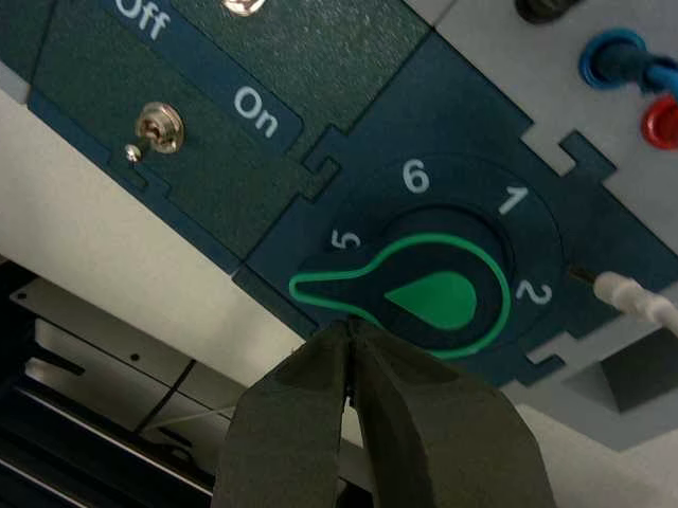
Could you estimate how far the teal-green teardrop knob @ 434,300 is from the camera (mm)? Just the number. 128
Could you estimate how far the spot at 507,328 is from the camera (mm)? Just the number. 151
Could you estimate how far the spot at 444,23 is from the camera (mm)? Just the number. 117
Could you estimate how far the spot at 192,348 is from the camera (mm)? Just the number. 322
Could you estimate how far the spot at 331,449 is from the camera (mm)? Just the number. 70
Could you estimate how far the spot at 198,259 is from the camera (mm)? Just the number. 283
